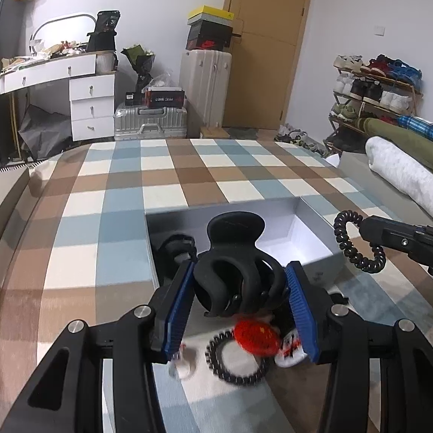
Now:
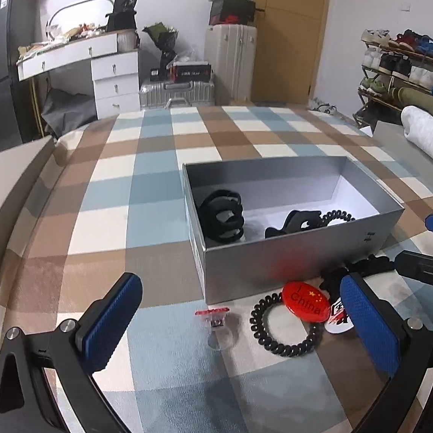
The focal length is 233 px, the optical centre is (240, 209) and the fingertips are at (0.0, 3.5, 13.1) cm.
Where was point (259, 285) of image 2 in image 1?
[214, 323]
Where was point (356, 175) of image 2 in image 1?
[309, 215]
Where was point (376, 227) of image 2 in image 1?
[325, 267]
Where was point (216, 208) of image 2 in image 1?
[173, 250]
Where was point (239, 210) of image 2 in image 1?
[194, 252]
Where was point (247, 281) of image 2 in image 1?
[203, 319]
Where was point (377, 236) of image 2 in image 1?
[326, 274]
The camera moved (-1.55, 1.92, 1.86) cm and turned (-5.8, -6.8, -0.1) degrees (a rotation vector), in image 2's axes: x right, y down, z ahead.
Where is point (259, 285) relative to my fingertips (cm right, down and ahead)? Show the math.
In image 1: (214, 323)
Lens distortion: too large to triangulate
Depth by eye ≈ 16.4 cm
Right of the camera ≈ 1.4 cm
Down from the camera ≈ 5.5 cm
Offset = (right, down, depth) − fingertips = (1.4, 5.5, 16.4) − (0.0, 3.5, 13.1) = (1.4, 2.0, 3.3) cm
If I closed now, would that point be between the fingertips? no
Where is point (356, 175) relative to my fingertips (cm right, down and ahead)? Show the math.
In image 1: (309, 215)
Lens distortion: too large to triangulate
Depth by eye ≈ 22.8 cm
Right of the camera ≈ 12.5 cm
Down from the camera ≈ -3.7 cm
Offset = (right, down, depth) − fingertips = (12.5, -3.7, 22.8) − (0.0, 3.5, 13.1) = (12.5, -7.2, 9.7) cm
If I closed now, would that point be between the fingertips? no
